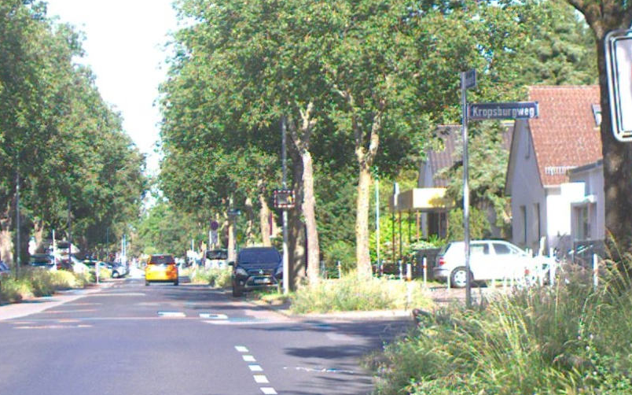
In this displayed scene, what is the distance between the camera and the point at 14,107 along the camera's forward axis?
69.4m

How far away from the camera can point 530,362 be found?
65.1 feet

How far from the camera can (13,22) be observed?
70.7 m

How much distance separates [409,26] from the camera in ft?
169

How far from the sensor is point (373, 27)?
54734 mm

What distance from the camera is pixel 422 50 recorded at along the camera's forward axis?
51888mm

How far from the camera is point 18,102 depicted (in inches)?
2741

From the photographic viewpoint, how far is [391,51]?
51.4 m

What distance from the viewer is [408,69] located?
55.1 meters
